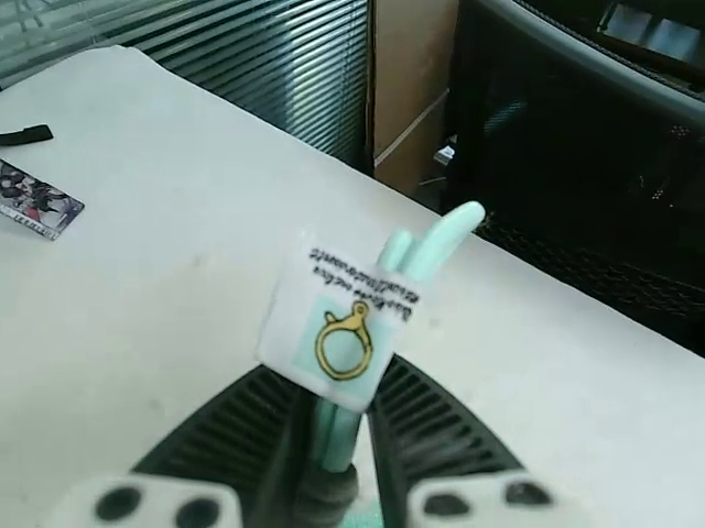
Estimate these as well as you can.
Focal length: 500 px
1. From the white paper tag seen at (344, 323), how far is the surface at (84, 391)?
33.4 centimeters
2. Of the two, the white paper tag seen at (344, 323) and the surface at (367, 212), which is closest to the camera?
the white paper tag seen at (344, 323)
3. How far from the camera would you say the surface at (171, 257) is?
45.8 centimeters
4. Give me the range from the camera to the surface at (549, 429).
38.8 centimeters
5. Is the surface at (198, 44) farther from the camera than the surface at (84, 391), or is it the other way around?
the surface at (198, 44)
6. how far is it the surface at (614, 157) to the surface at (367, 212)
25.2 centimeters
